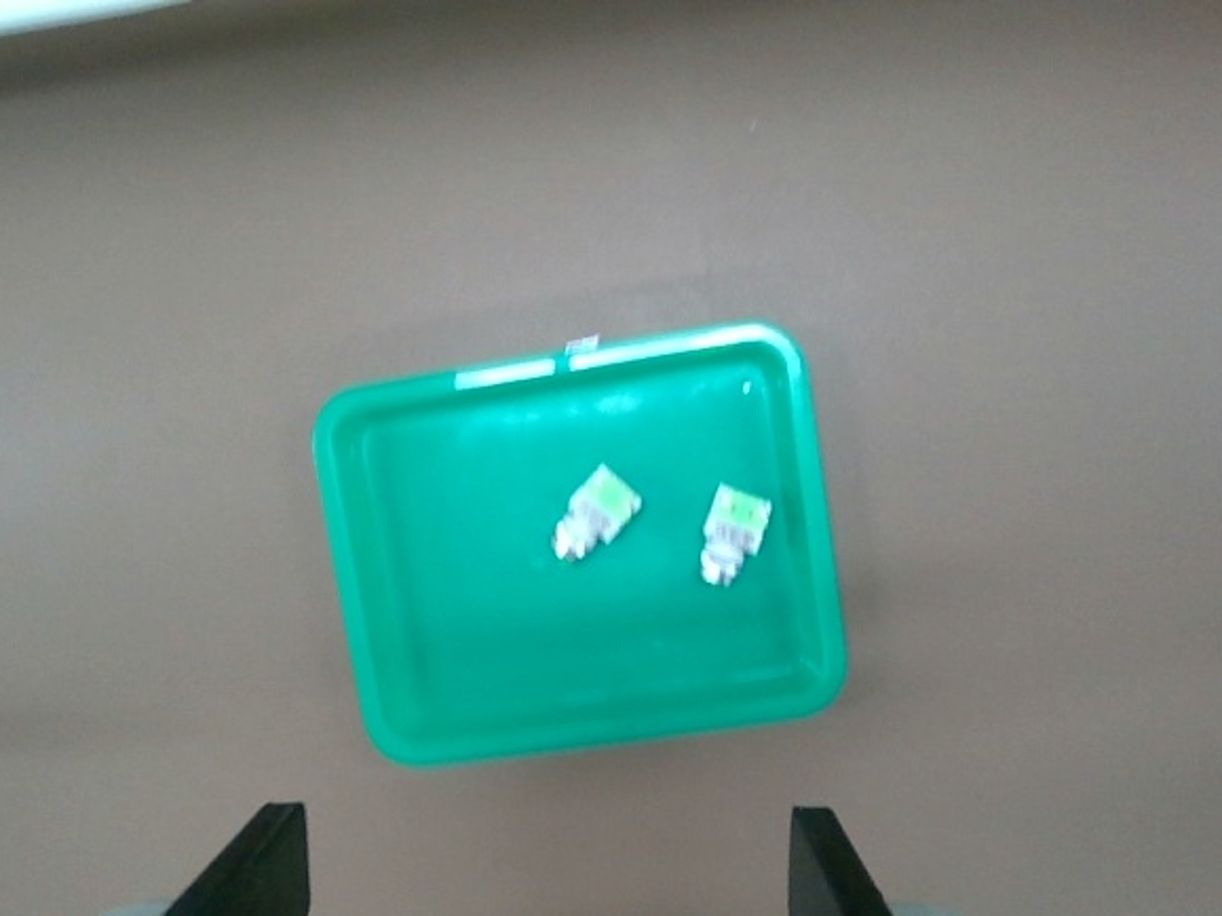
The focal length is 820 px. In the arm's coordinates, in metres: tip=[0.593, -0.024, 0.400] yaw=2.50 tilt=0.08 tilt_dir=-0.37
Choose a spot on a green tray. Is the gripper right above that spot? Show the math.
Green tray: at (497, 649)
Where the gripper would land: (636, 539)
Gap right in the picture: about -0.101 m
Gap up in the picture: about -0.078 m
Picture right, in the arm's axes = (cos(yaw), sin(yaw)) = (cos(2.50), sin(2.50)) = (-0.801, 0.598)
Picture up, in the arm's axes = (-sin(yaw), cos(yaw)) = (-0.598, -0.801)
Move = gap right * picture right + gap up * picture up = -0.101 * (-0.801, 0.598) + (-0.078) * (-0.598, -0.801) = (0.128, 0.002) m
Target = tip + move = (0.593, -0.024) + (0.128, 0.002) = (0.721, -0.022) m
Distance to move = sqrt(0.128^2 + 0.002^2) = 0.128 m
Lined up (within 0.02 m)? 0.128 >= 0.02, so no
